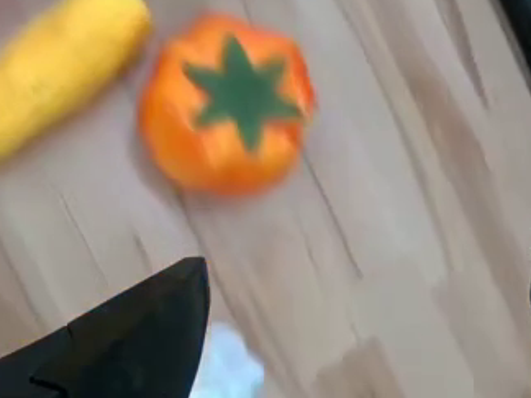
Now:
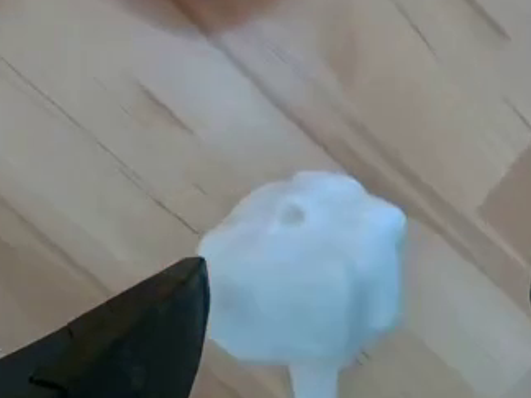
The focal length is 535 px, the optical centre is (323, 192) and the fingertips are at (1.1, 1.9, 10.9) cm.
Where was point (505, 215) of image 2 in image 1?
[327, 395]
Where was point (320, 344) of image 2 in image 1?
out of view
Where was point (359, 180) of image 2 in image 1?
[244, 339]
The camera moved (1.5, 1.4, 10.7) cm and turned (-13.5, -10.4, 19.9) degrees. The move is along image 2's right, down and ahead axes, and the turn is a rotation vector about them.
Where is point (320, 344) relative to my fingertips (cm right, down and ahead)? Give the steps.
Match in image 1: out of view, so can't triangulate
Estimated depth: about 13.7 cm
Right of the camera = (x - centre x) * depth / focal length = (320 - 323) * 13.7 / 535 = -0.1 cm
Down from the camera = (y - centre y) * depth / focal length = (344 - 192) * 13.7 / 535 = 3.9 cm
Offset = (right, down, depth) - fingertips = (-0.1, 3.9, 13.7) - (1.1, 1.9, 10.9) = (-1.2, 2.0, 2.8) cm
Between the fingers? no
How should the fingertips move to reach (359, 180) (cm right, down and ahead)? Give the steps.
Match in image 1: (244, 339)
Lens distortion: small
Corrected for the turn = (244, 339) rotated by (13.5, 10.4, -19.9) degrees = (372, 212)
Shift in y = 212 - 180 = 32 px
Pixels from centre = 212 - 192 = 20 px
Depth = (focal length * move down - pixels from centre * move ahead) / shift = (535 * 1.4 - 20 * 10.7) / 32 = (749 - 214) / 32 = 535 / 32 = 16.7 cm
Right of the camera = (x - centre x) * depth / focal length = (359 - 323) * 16.7 / 535 = 1.1 cm
Down from the camera = (y - centre y) * depth / focal length = (180 - 192) * 16.7 / 535 = -0.4 cm
Offset = (right, down, depth) - fingertips = (1.1, -0.4, 16.7) - (1.1, 1.9, 10.9) = (0.0, -2.3, 5.8) cm
Between the fingers? no
